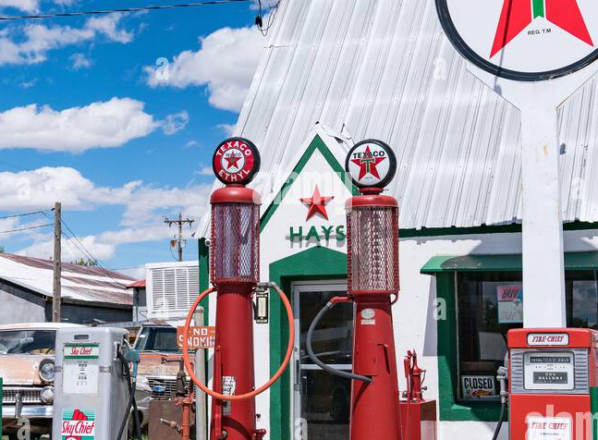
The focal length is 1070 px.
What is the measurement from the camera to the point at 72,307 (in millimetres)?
39301

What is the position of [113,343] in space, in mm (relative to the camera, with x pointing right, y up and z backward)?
(-1735, -1153, -9976)

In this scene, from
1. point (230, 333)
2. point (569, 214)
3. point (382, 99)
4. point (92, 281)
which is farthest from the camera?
point (92, 281)

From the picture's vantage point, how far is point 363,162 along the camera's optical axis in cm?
954

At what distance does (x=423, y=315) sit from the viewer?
12.1m

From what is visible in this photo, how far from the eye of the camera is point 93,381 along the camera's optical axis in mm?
9972

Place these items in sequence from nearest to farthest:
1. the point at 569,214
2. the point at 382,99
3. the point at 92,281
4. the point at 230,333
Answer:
the point at 230,333, the point at 569,214, the point at 382,99, the point at 92,281

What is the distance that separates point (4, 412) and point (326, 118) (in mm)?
5575

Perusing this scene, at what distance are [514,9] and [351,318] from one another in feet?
14.8

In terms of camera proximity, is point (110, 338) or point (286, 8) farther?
point (286, 8)

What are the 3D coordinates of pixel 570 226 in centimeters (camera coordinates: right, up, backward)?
(294, -7, -1156)

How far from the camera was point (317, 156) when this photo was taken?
1278 cm

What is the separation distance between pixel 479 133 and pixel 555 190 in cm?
394

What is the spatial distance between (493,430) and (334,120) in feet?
14.5

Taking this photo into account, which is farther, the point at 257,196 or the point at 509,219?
the point at 509,219

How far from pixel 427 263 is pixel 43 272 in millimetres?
32078

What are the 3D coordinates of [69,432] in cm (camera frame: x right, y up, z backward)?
(-213, -197, -991)

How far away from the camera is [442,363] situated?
469 inches

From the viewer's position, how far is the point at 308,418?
41.4ft

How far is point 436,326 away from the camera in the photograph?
39.5 feet

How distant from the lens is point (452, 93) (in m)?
13.7

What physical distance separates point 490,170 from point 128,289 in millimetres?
35436
